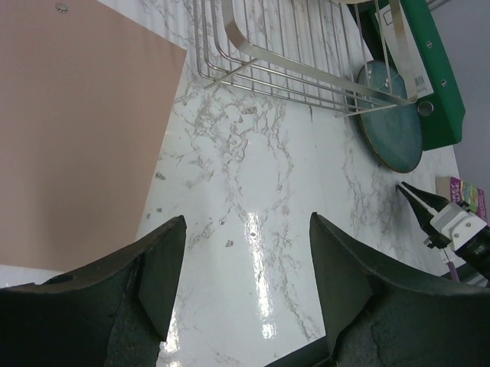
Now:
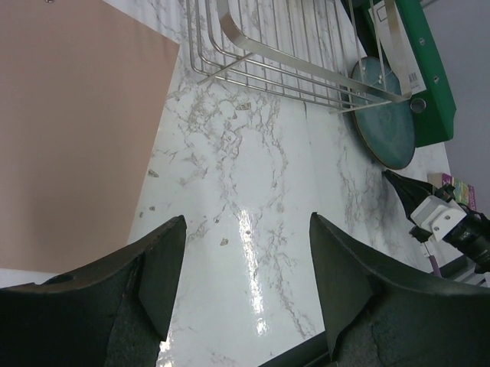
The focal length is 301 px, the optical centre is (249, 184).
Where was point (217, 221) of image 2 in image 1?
[222, 223]
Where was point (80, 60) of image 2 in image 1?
[91, 67]
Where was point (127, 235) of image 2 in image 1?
[134, 236]
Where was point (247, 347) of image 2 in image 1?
[252, 348]
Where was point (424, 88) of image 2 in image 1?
[431, 91]
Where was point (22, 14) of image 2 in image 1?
[38, 24]
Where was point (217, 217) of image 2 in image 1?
[222, 219]
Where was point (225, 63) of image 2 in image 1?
[231, 69]
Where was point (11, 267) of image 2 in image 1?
[24, 265]
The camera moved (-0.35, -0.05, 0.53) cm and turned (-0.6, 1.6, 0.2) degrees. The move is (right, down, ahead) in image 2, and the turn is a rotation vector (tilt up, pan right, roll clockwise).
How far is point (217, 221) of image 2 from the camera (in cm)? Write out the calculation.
Match in image 1: (222, 223)
Lens distortion: small
Without the rotation = (222, 223) rotated by (0.6, -1.6, -0.2) degrees = (214, 220)
Disparity in x = 214 - 217 = -3 px, too small to triangulate
Estimated depth: about 32.5 cm
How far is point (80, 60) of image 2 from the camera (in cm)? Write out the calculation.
Match in image 1: (91, 67)
Lens distortion: small
Without the rotation = (91, 67) rotated by (0.6, -1.6, -0.2) degrees = (79, 62)
Disparity in y = 62 - 60 = 2 px, too small to triangulate
Estimated depth: about 24.9 cm
